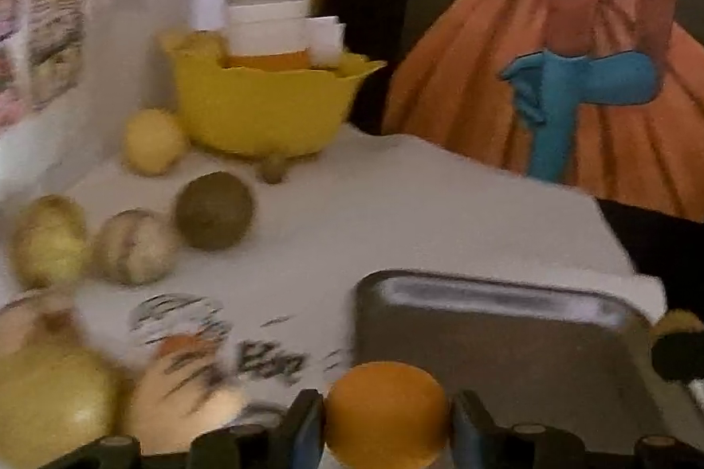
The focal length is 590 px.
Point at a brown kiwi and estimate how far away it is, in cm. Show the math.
Pixel: (213, 211)
Opposite edges: (197, 177), (232, 247)
Apparent size = √((232 − 197)² + (247 − 177)²) = 78 px
Actual size ≈ 5.3 cm
Depth = focal length × actual size ÷ apparent size = 590 × 5.3 ÷ 78 = 40.1 cm
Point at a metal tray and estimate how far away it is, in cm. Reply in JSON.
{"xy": [509, 338], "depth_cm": 36.6}
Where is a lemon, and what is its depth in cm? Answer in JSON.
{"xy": [152, 138], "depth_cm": 45.6}
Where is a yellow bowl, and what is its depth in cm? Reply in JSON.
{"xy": [265, 103], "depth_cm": 48.7}
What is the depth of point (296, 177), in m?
0.530
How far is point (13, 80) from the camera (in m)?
0.298
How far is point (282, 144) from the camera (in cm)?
52.5
